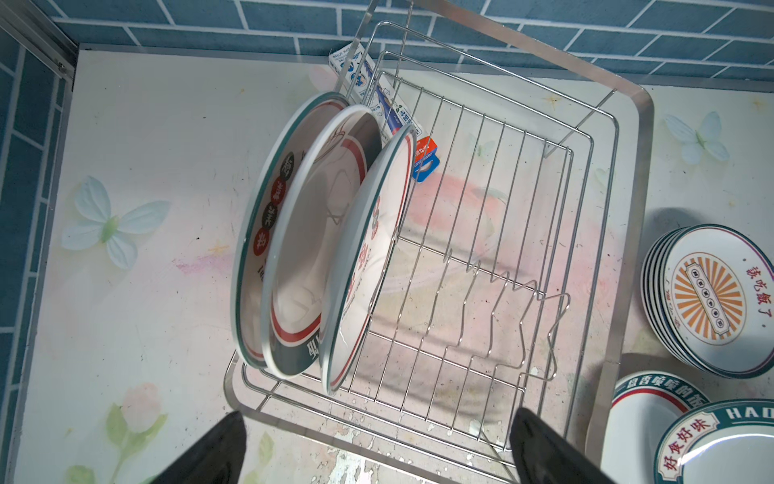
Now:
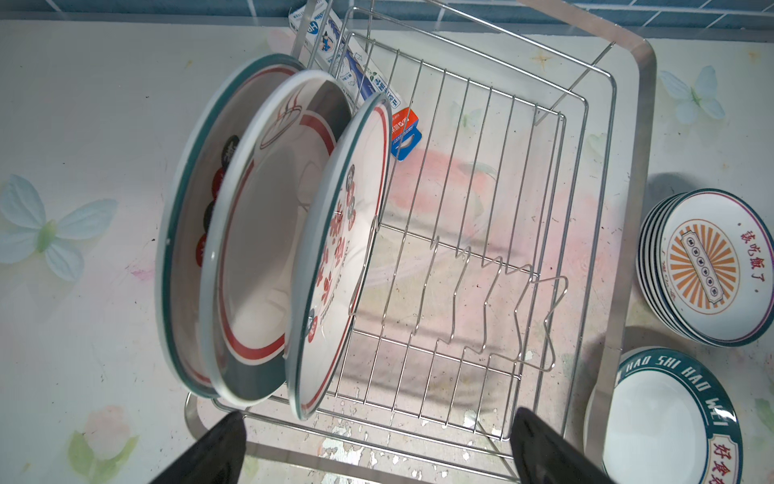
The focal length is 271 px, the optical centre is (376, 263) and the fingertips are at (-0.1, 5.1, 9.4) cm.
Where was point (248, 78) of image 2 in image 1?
[311, 109]
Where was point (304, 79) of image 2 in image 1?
[351, 112]
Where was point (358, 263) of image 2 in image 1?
[377, 270]
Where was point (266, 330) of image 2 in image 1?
[295, 320]
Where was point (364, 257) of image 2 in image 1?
[382, 265]
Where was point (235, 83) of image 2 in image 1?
[303, 112]
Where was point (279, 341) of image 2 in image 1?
[306, 331]
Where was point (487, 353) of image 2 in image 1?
[493, 364]
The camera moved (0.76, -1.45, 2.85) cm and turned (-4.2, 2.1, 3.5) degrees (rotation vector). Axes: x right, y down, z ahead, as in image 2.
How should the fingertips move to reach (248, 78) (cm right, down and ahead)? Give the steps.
Match in image 1: (311, 109)
Lens distortion: small
Corrected for the turn = (311, 109) rotated by (4.2, -2.1, -3.5) degrees = (287, 85)
Shift in x = 287 - 248 = 39 px
Pixels from centre = 287 - 376 = -89 px
Depth = (focal length * move right - pixels from centre * move ahead) / shift = (271 * 0.76 - (-89) * 2.85) / 39 = (205.96 - (-253.65)) / 39 = 459.61 / 39 = 11.8 cm
Right of the camera: about -5.5 cm
Down from the camera: about -7.5 cm
Offset = (right, down, depth) - fingertips = (-5.5, -7.5, 11.8) - (-0.1, 5.1, 9.4) = (-5.4, -12.6, 2.4) cm
Would the fingertips close on that exact spot? no
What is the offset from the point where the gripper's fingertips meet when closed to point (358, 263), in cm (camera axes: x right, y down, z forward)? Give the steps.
Match in image 1: (377, 270)
Lens distortion: small
Corrected for the turn = (377, 270) rotated by (4.2, -2.1, -3.5) degrees = (367, 250)
Shift in y = 250 - 263 = -13 px
Pixels from centre = 250 - 263 = -13 px
Depth = (focal length * move down - pixels from centre * move ahead) / shift = (271 * (-1.45) - (-13) * 2.85) / (-13) = (-392.95 - (-37.05)) / (-13) = -355.9 / (-13) = 27.4 cm
Right of the camera = (x - centre x) * depth / focal length = (358 - 376) * 27.4 / 271 = -1.8 cm
Down from the camera = (y - centre y) * depth / focal length = (263 - 263) * 27.4 / 271 = 0.0 cm
Offset = (right, down, depth) - fingertips = (-1.8, 0.0, 27.4) - (-0.1, 5.1, 9.4) = (-1.7, -5.1, 18.0) cm
Would the fingertips close on that exact spot? no
